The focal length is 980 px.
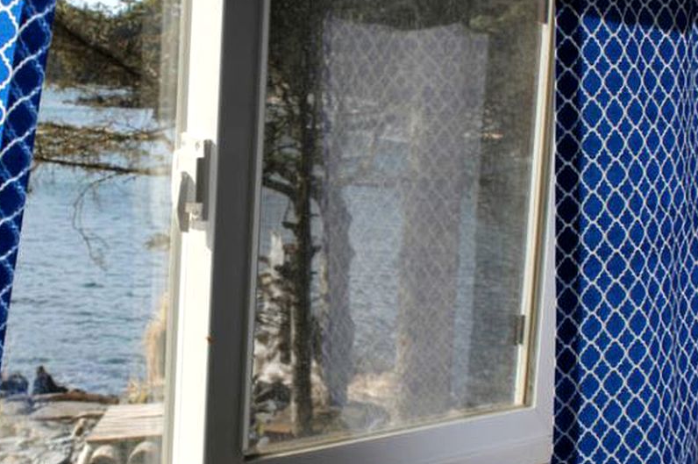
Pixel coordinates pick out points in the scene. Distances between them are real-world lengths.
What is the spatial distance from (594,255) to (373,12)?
0.51 metres

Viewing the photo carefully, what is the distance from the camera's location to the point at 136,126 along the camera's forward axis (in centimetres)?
137

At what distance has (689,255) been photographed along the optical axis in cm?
164

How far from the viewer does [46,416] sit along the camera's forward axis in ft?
4.29

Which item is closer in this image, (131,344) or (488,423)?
(131,344)

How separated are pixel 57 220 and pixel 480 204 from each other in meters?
0.79

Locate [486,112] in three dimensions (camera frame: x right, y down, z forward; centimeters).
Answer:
(24, -21, 177)

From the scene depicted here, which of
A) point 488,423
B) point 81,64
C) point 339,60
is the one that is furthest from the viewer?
point 488,423

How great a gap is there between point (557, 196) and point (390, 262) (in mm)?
313

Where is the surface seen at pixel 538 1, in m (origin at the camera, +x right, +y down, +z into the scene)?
(0.34, -0.42, 1.83)

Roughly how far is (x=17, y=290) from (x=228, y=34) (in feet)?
1.52

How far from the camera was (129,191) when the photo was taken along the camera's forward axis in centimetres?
138

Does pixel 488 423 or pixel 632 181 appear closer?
pixel 632 181

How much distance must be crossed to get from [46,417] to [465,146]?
33.6 inches

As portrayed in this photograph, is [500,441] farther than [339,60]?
Yes

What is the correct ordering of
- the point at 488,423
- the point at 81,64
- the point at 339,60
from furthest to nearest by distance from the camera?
the point at 488,423, the point at 339,60, the point at 81,64

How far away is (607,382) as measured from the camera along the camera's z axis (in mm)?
1544

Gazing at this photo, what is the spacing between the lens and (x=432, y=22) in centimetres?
166

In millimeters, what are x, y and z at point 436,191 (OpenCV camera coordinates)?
(148, -69, 1714)

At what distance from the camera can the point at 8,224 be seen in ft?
3.31

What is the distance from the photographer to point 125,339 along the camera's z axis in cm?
139

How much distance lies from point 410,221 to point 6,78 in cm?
83

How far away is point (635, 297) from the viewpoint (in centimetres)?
156
